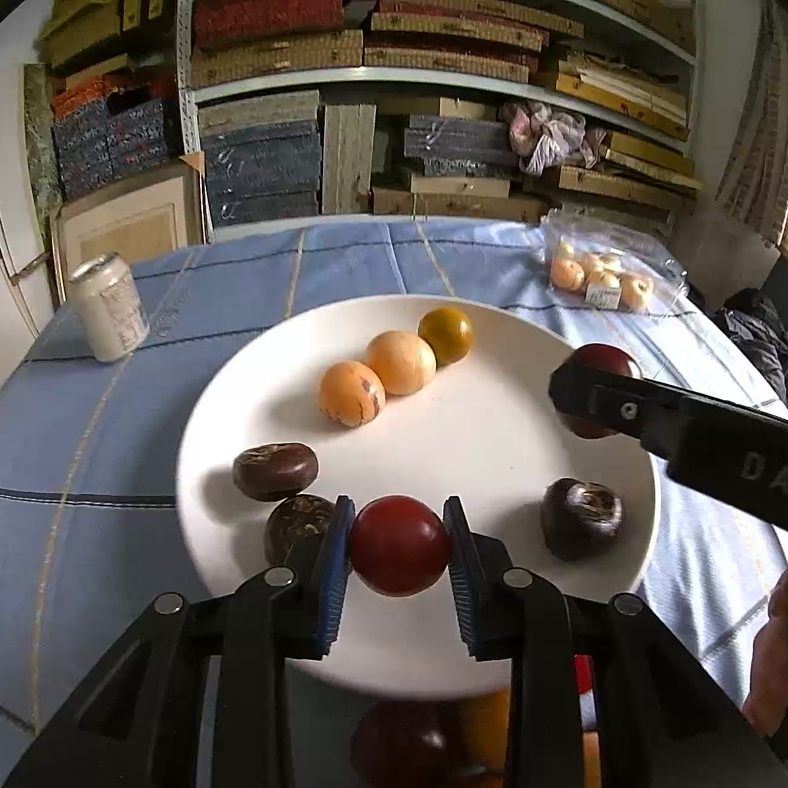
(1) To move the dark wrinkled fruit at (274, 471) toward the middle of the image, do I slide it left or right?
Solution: right
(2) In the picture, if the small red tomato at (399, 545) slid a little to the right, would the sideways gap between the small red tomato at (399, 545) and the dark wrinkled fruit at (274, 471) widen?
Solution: yes
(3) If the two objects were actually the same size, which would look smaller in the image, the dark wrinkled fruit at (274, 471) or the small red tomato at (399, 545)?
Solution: the dark wrinkled fruit
